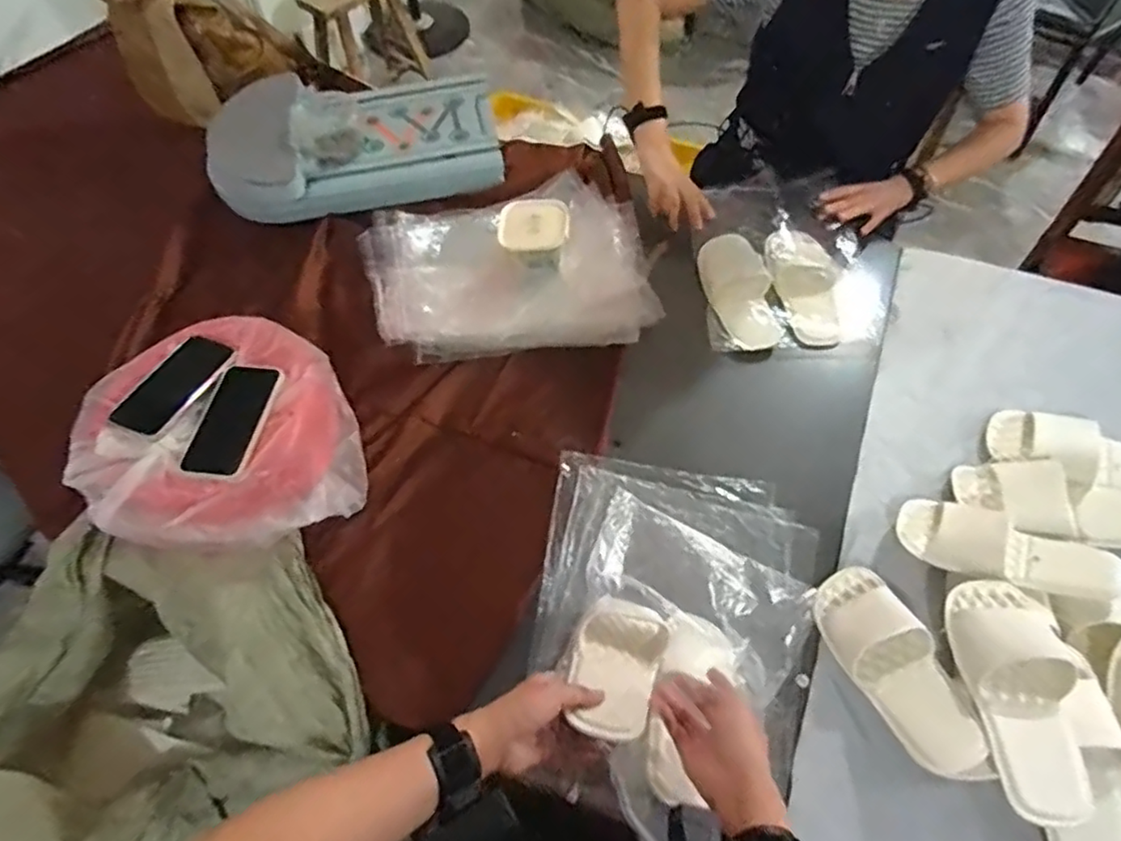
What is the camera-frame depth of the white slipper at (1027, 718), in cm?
64.3
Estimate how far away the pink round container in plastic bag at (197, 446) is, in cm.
84.2
